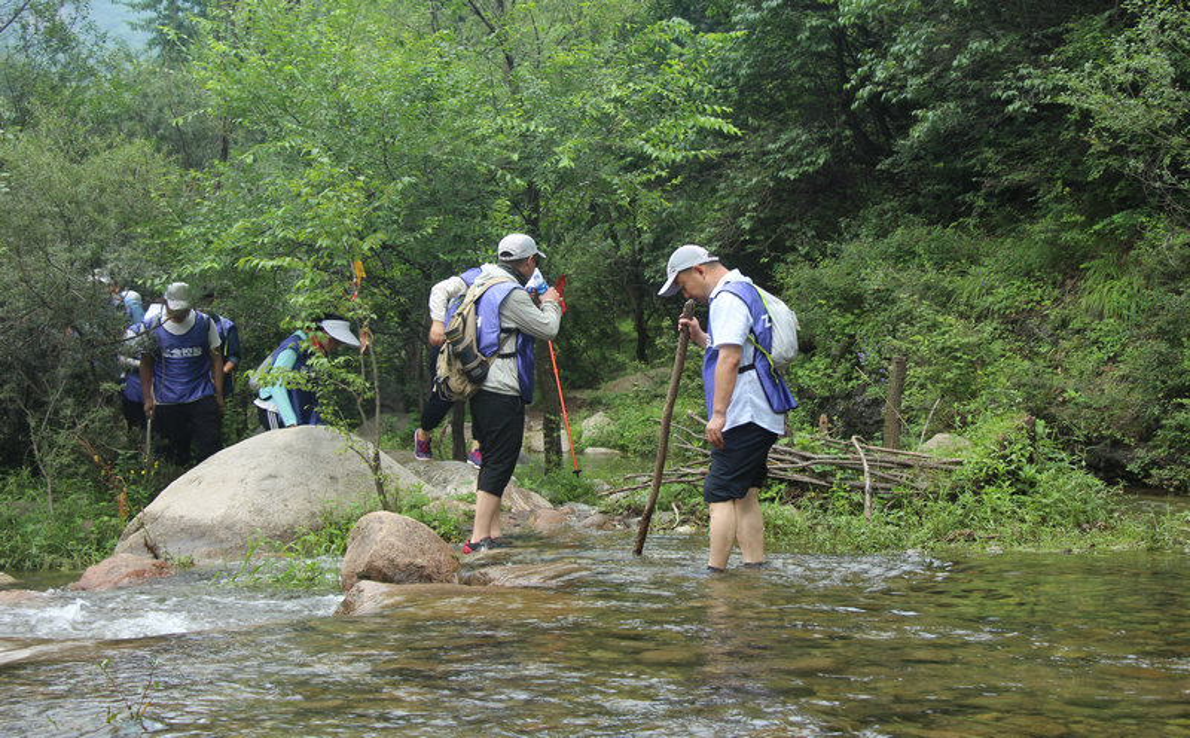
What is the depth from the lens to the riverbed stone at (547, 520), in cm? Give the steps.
Edges: (528, 521), (566, 521)
Physical size parallel to the image plane ≈ 37.7 cm
Apparent size = 566 - 528 = 38 px
Focal length ≈ 940 px
Distance = focal length × physical size / apparent size = 940 × 37.7 / 38 = 932.6 cm
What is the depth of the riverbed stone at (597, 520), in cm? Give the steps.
Edges: (577, 526), (613, 526)
Physical size parallel to the image plane ≈ 36.1 cm
Apparent size = 613 - 577 = 36 px
Distance = focal length × physical size / apparent size = 940 × 36.1 / 36 = 942.6 cm
